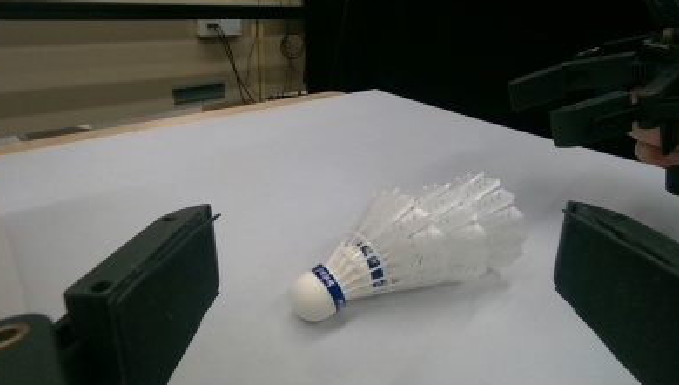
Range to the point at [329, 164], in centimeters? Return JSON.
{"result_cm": 38.1}
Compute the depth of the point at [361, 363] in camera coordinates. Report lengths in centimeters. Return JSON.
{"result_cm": 17.9}
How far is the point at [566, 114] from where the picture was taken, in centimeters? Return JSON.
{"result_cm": 21.5}
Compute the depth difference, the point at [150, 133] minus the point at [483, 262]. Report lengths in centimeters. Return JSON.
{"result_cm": 23.1}
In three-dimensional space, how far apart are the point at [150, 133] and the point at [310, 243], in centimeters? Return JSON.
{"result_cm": 28.1}
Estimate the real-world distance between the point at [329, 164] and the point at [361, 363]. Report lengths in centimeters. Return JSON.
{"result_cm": 23.0}
